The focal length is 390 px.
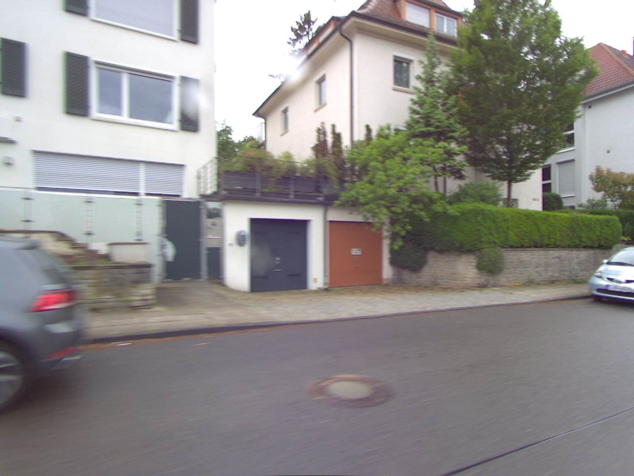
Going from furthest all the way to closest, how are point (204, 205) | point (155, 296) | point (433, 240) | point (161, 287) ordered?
point (433, 240) → point (204, 205) → point (161, 287) → point (155, 296)

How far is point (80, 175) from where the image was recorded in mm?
11709

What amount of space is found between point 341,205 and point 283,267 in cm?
283

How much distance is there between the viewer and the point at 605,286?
10.00m

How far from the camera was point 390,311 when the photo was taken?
7717 millimetres

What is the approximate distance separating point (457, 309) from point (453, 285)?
4.01 m

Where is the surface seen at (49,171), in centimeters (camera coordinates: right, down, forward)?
(-783, -185, 1137)

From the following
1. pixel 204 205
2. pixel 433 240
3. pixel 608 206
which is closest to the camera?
pixel 204 205

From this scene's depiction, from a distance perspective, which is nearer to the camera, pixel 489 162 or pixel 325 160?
pixel 325 160

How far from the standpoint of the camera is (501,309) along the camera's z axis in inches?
330

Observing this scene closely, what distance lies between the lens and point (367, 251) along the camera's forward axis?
13.9 m

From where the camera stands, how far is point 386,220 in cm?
1424

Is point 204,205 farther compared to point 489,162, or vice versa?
point 489,162

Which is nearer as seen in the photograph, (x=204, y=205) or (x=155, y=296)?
(x=155, y=296)

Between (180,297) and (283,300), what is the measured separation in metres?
2.16

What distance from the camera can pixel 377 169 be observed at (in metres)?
11.5

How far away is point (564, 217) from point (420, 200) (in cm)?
536

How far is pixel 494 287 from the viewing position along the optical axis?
37.6ft

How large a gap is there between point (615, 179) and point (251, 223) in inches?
668

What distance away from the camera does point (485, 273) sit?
1213 centimetres

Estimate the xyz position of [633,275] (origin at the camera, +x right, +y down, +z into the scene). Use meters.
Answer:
(7.80, 0.89, 9.65)

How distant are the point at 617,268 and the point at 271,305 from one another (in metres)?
8.90

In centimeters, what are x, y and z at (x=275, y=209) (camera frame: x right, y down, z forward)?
(-129, -83, 1199)
